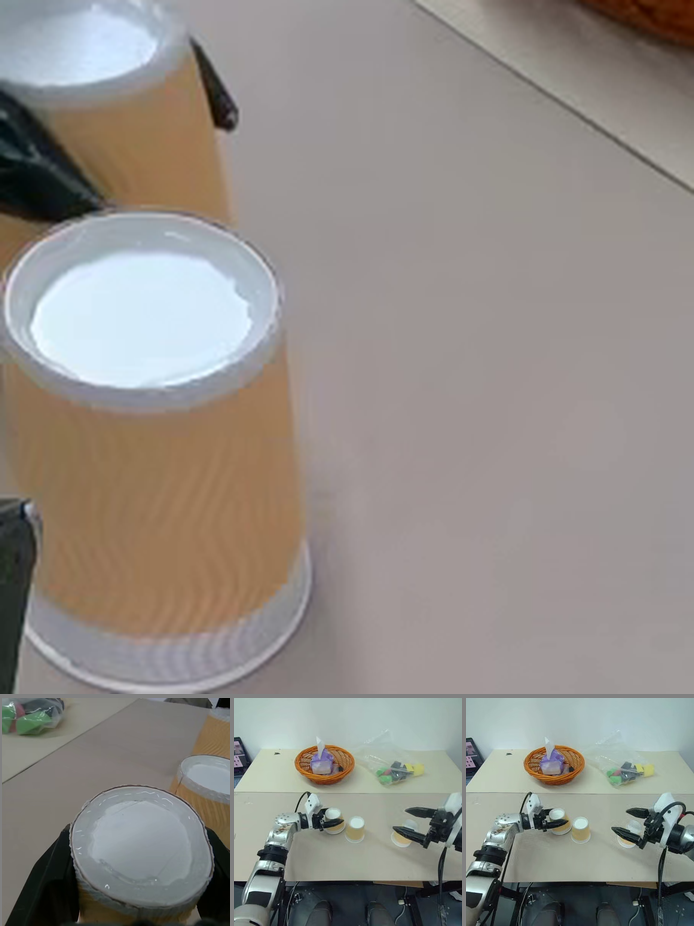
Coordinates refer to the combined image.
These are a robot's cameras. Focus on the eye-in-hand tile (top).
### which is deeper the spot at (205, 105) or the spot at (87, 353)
The spot at (205, 105)

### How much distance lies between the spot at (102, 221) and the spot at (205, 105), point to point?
6.8 cm

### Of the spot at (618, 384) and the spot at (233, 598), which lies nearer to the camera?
The spot at (233, 598)

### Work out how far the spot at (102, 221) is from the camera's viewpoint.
24.3 cm

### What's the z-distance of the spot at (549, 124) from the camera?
43.5 cm

